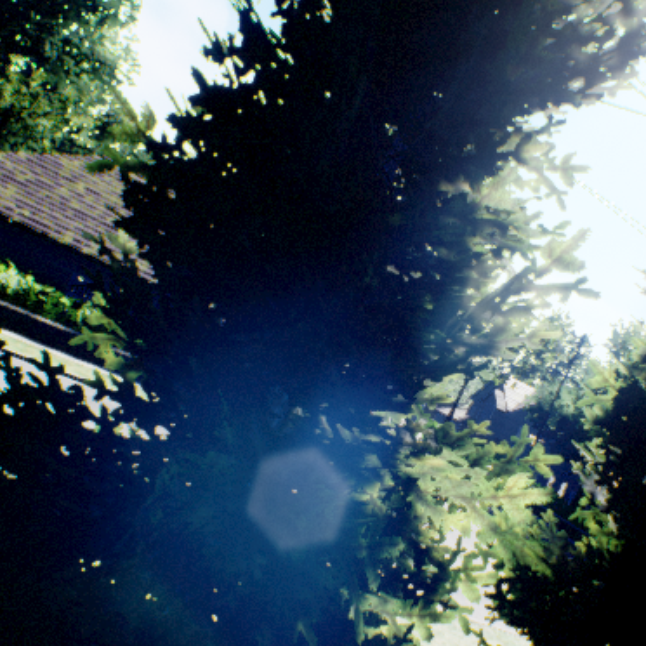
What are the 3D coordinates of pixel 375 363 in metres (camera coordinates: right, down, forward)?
(0.42, 0.32, 4.22)

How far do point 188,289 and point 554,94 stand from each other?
2.86 meters

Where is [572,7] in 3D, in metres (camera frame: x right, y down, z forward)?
(2.18, -2.71, 4.83)

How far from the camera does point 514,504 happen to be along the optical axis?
3.71m

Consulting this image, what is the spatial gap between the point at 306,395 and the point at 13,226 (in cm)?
2225

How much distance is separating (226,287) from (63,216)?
23.1m

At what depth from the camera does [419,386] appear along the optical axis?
4.37m

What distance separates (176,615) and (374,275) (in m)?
3.05

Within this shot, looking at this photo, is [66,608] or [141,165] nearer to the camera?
[66,608]

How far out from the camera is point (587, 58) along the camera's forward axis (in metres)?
5.01

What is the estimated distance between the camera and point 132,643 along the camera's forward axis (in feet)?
14.2

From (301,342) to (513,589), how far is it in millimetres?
4675

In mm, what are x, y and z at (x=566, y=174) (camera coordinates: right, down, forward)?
(2184, -1312, 4817)

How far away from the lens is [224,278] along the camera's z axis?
4.12 metres

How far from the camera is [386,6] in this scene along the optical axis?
14.7ft

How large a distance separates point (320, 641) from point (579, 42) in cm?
509

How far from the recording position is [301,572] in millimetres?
3515

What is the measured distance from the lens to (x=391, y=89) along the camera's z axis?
16.3ft

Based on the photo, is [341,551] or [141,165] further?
[141,165]

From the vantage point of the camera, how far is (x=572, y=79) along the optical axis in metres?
5.21

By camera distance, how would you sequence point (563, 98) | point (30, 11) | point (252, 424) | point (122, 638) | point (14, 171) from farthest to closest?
1. point (30, 11)
2. point (14, 171)
3. point (252, 424)
4. point (563, 98)
5. point (122, 638)

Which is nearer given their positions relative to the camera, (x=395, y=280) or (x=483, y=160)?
(x=395, y=280)

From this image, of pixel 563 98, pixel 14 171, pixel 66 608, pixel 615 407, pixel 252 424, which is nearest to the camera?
pixel 563 98
